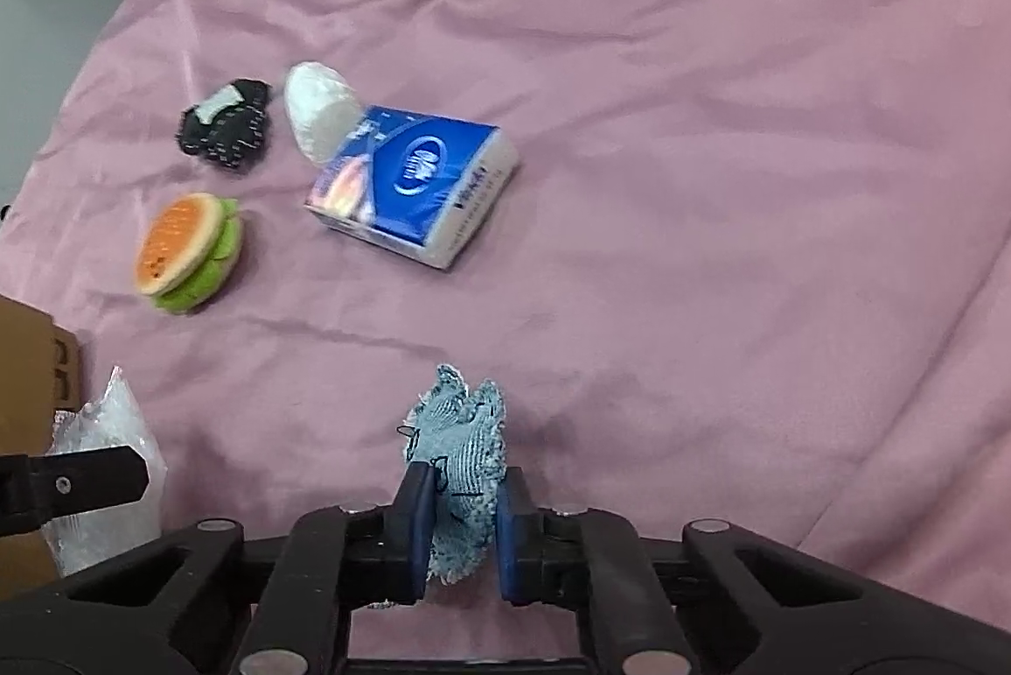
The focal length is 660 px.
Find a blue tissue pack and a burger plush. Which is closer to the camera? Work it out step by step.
Blue tissue pack: pixel (411, 185), depth ~ 22.7 cm
Burger plush: pixel (192, 244), depth ~ 26.3 cm
Depths: 22.7 < 26.3
Closer: blue tissue pack
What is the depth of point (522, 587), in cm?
9.3
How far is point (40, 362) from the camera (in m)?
0.283
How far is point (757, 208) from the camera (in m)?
0.192
